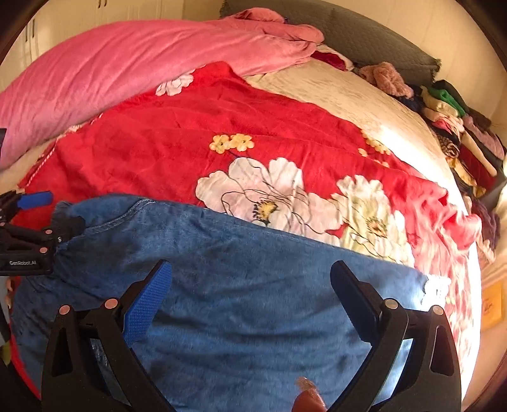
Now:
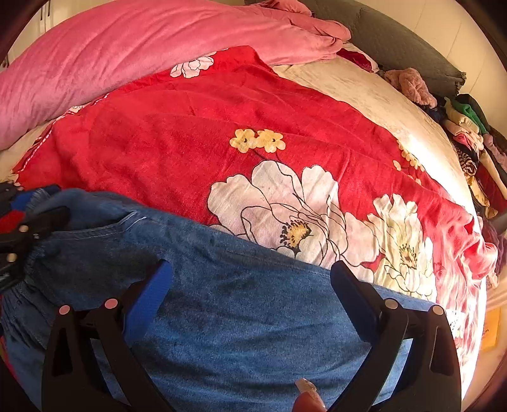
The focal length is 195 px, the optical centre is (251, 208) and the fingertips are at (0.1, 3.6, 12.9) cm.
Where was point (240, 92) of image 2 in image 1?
[217, 104]
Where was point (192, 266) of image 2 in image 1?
[187, 237]
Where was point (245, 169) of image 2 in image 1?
[223, 166]
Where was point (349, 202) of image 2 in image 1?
[313, 185]
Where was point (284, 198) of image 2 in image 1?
[256, 185]
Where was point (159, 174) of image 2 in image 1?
[156, 175]
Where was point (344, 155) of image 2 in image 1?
[305, 147]
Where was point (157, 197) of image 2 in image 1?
[156, 192]
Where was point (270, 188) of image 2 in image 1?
[244, 179]
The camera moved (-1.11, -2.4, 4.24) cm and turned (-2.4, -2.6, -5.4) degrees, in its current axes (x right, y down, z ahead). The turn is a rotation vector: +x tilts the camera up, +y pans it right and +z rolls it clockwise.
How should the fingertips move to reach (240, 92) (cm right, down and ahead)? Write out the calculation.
Same point in image 1: (217, 104)
Lens distortion: too large to triangulate
Depth by eye ≈ 25.1 cm
Right of the camera ≈ -1.7 cm
Down from the camera ≈ -17.1 cm
From the fingertips = (right, down, depth) − fingertips = (-1.7, -17.1, 25.1) − (0.1, 3.6, 12.9) = (-1.8, -20.7, 12.2) cm
Would closing now pinch that exact spot? no
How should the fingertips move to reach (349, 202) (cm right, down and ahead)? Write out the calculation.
Same point in image 1: (313, 185)
Lens distortion: too large to triangulate
Depth by eye ≈ 17.3 cm
Right of the camera ≈ 9.6 cm
Down from the camera ≈ -0.5 cm
From the fingertips = (right, down, depth) − fingertips = (9.6, -0.5, 17.3) − (0.1, 3.6, 12.9) = (9.5, -4.1, 4.4) cm
Would closing now pinch that exact spot? no
